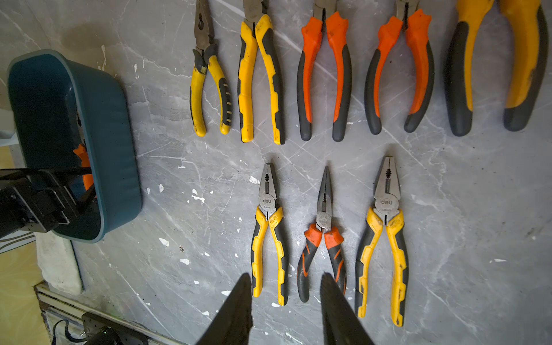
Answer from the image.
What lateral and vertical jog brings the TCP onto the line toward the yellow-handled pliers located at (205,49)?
left by 9.2 centimeters, up by 10.8 centimeters
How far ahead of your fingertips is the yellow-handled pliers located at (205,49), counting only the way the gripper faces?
20.4 centimeters
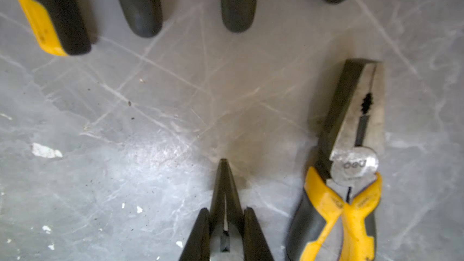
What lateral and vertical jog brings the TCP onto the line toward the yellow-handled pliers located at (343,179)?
right by 5.8 centimeters, up by 2.1 centimeters
